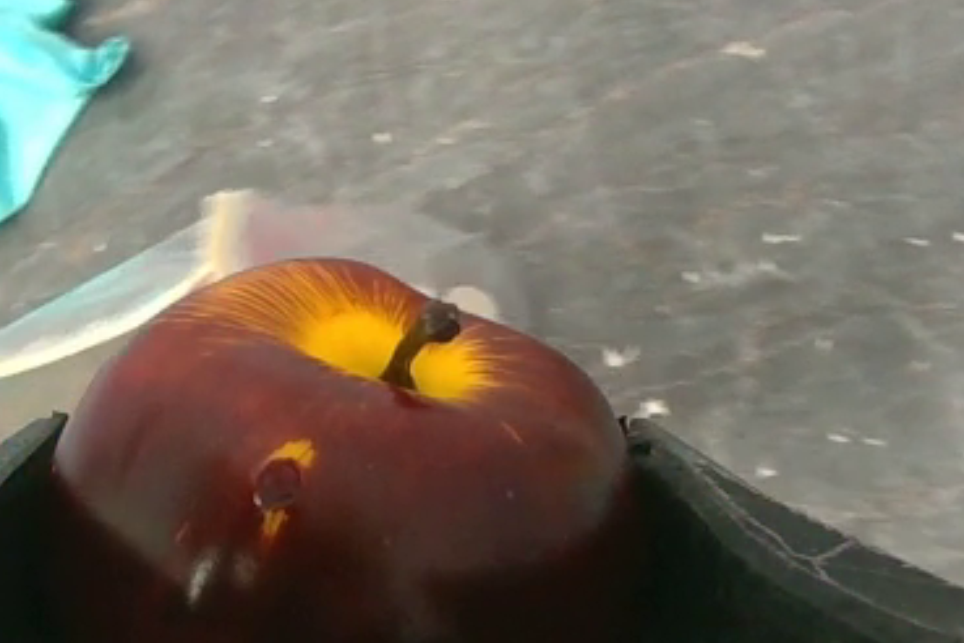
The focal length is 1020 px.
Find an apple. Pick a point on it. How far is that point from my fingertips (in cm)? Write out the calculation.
Where the fingertips would meet: at (345, 432), depth ~ 14.9 cm
Apple: at (346, 602), depth ~ 9.1 cm
Ahead = object depth - fingertip depth = 9.1 - 14.9 = -5.8 cm
Right of the fingertips ~ 0.1 cm
Down from the fingertips ~ 0.9 cm
Total distance = sqrt(ahead**2 + right**2 + down**2) = sqrt((-5.8)**2 + 0.1**2 + 0.9**2) = 5.9 cm
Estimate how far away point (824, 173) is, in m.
0.362
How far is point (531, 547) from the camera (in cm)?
9.8
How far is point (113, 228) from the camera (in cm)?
57.1
